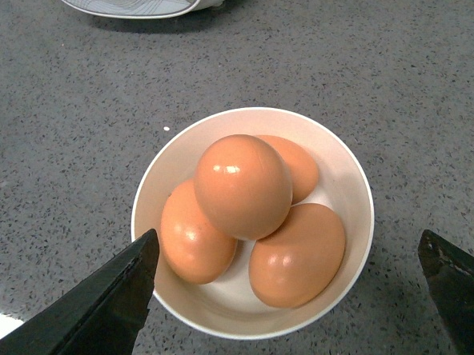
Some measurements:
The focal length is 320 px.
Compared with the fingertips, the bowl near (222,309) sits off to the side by 0.025 meters to the left.
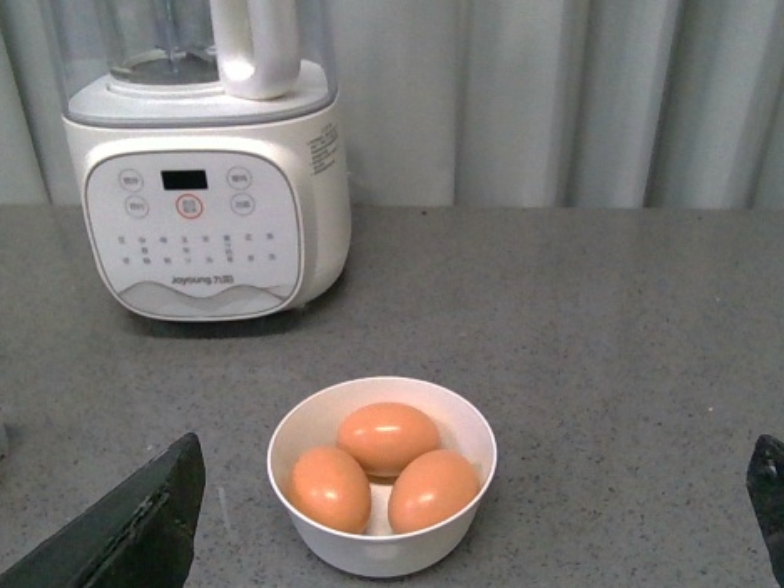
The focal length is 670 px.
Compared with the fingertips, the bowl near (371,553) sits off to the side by 0.026 meters to the left.
